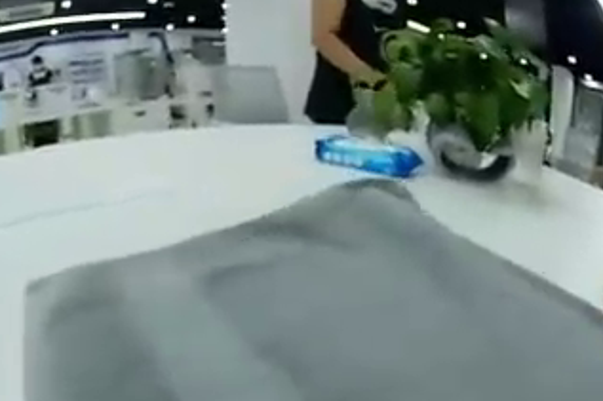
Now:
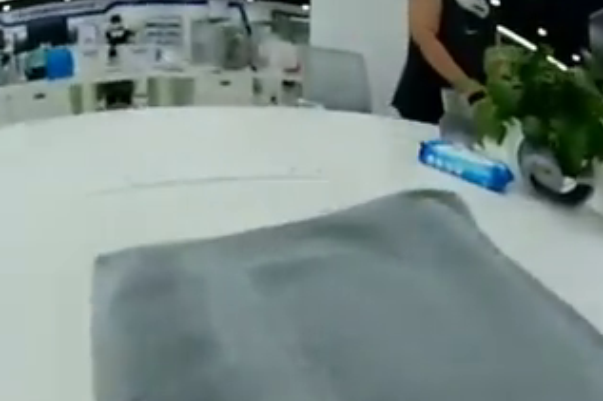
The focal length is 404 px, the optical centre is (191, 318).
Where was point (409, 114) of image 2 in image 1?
[321, 120]
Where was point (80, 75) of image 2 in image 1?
[1, 119]
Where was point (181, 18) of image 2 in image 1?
[104, 53]
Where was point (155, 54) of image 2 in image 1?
[79, 92]
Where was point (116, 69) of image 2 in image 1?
[37, 110]
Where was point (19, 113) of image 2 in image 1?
out of view
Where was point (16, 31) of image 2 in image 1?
out of view
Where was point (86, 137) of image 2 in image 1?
out of view
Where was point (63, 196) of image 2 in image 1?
out of view
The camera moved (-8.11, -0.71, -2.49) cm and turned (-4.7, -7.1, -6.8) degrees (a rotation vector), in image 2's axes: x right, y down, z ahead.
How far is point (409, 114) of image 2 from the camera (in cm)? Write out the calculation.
Same point in image 1: (321, 120)
Lens distortion: too large to triangulate
Depth by eye ≈ 128.1 cm
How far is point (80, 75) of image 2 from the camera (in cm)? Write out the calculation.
Same point in image 1: (1, 119)
Lens distortion: too large to triangulate
Depth by eye ≈ 248.4 cm
